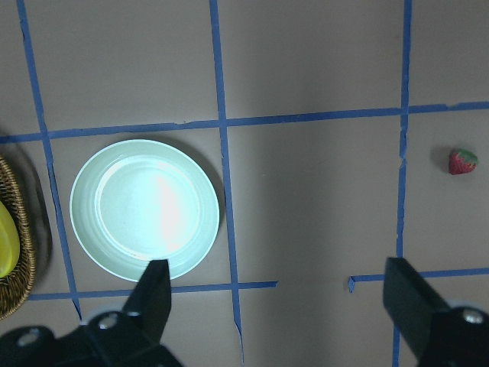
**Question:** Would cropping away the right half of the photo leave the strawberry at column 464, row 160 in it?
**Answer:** No

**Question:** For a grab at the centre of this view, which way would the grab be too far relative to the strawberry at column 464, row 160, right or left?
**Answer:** Left

